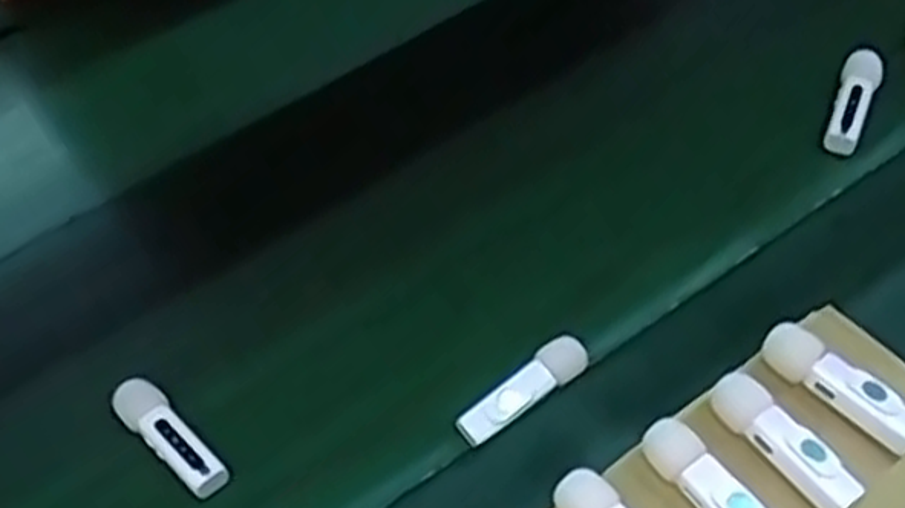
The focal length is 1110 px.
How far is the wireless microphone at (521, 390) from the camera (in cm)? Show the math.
Edges: (459, 432), (583, 344)
Actual span parallel to the image plane ≈ 6.6 cm
Span in the image = √((583 − 459)² + (432 − 344)²) = 152 px
Depth = focal length × actual span / span in the image = 1110 × 6.6 / 152 = 48.2 cm
